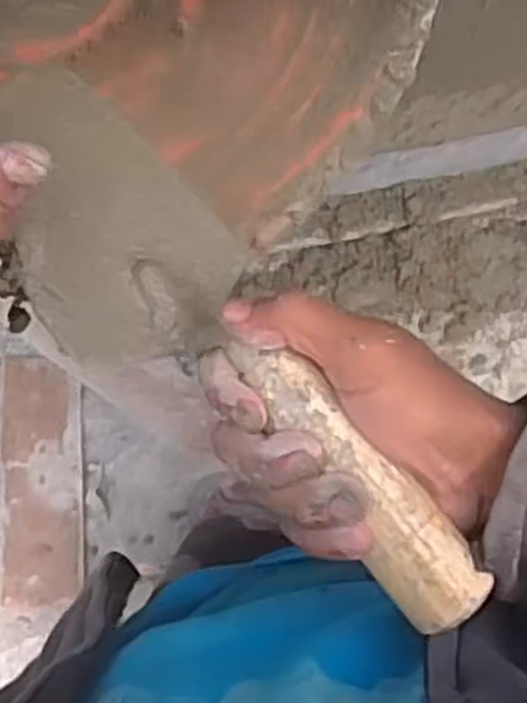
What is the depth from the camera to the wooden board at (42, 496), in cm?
131.0
